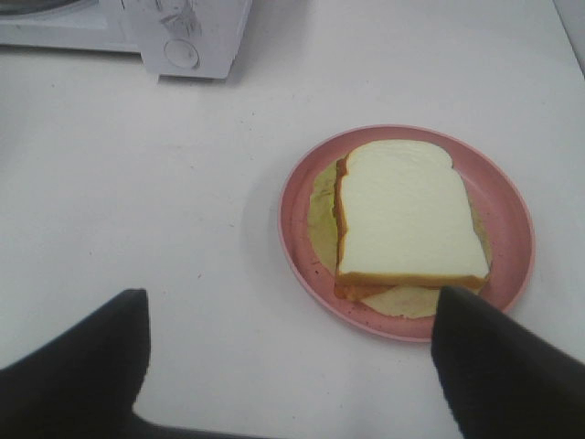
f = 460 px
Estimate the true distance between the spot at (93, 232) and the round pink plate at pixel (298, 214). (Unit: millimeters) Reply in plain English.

In the real scene, the spot at (93, 232) and the round pink plate at pixel (298, 214) are separated by 185 mm, point to point.

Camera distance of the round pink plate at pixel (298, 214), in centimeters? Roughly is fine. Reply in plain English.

In this image, the depth of the round pink plate at pixel (298, 214) is roughly 41 cm.

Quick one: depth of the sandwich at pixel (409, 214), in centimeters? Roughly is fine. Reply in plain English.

The sandwich at pixel (409, 214) is at a depth of 36 cm.

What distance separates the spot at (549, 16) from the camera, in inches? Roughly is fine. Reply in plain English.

Looking through the camera, the spot at (549, 16) is about 24 in away.

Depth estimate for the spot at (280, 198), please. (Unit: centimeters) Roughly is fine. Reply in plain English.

Measured from the camera, the spot at (280, 198) is 40 cm away.

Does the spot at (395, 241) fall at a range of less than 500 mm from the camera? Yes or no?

yes

